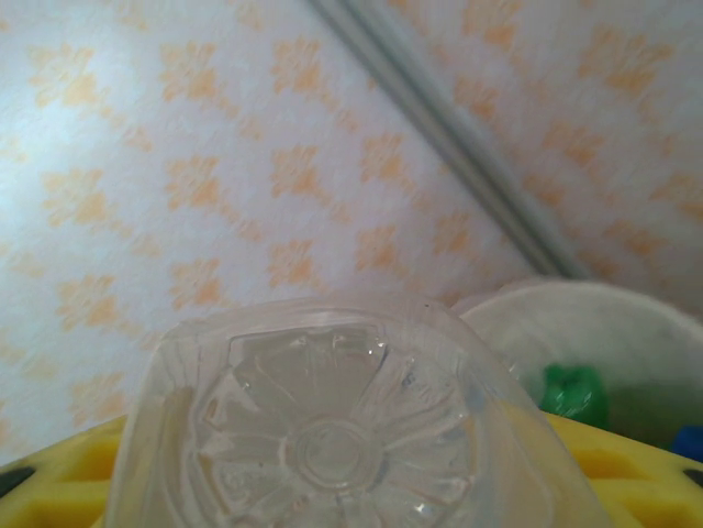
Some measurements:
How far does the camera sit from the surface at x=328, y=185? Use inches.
17.1
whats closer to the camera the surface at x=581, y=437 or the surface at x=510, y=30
surface at x=581, y=437
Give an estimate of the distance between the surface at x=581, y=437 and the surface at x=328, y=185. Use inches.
15.0
